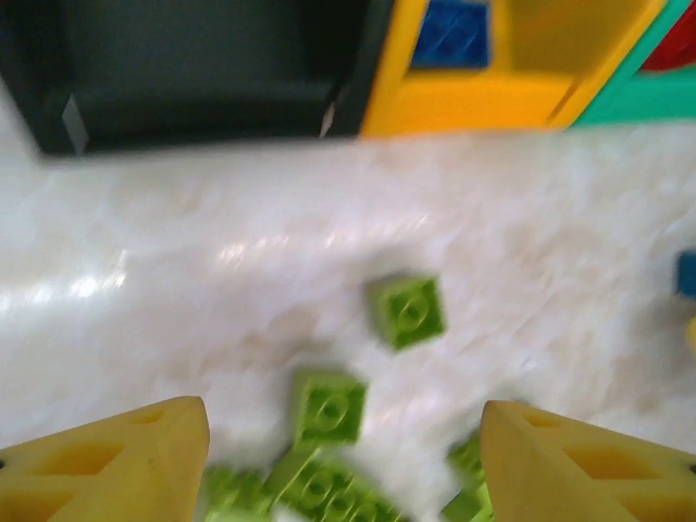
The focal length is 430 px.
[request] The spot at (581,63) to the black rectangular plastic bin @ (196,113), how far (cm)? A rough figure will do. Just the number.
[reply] 18
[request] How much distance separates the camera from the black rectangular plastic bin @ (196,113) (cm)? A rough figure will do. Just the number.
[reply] 15
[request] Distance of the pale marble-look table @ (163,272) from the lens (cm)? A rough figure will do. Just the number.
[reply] 19
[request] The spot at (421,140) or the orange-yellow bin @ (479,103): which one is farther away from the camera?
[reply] spot at (421,140)
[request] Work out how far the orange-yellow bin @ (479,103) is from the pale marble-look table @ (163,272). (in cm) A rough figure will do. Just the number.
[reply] 16
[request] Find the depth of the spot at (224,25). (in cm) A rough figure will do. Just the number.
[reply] 19
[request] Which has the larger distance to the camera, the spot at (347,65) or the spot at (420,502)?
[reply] spot at (420,502)
